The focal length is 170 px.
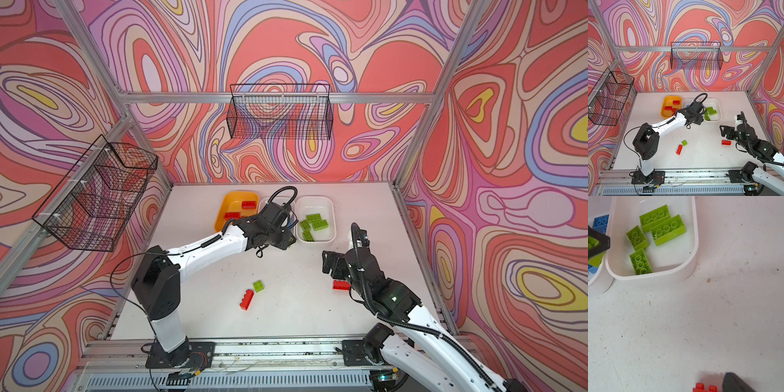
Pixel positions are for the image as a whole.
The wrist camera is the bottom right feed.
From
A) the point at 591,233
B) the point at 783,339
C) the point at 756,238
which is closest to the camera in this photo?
the point at 591,233

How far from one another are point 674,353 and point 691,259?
139 millimetres

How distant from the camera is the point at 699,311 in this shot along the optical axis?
30.2 cm

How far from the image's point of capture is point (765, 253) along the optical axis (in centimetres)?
32.0

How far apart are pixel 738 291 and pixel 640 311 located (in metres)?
0.166

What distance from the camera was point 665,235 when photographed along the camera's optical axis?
0.335m

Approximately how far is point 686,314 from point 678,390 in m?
0.105

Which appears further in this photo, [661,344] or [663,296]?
[663,296]

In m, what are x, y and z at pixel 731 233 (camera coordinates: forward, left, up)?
(0.343, -0.077, 0.105)

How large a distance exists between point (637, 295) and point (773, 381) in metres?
0.233

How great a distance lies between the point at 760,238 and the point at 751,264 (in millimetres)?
48

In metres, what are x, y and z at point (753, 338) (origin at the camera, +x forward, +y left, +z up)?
(0.280, -0.089, -0.057)

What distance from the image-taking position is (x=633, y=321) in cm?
31.2

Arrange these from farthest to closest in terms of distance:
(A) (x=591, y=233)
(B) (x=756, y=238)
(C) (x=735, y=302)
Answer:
(B) (x=756, y=238), (C) (x=735, y=302), (A) (x=591, y=233)

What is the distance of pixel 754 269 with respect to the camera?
0.314 m

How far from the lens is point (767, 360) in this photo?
26.9 centimetres

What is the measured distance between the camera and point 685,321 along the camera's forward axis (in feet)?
0.984

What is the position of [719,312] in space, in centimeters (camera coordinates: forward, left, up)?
(29.7, -4.8, -2.7)

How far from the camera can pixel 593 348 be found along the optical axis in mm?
304

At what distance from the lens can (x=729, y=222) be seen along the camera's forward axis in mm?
351

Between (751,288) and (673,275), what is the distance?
12.2 centimetres

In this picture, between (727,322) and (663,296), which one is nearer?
(727,322)

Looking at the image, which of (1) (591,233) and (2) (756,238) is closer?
(1) (591,233)
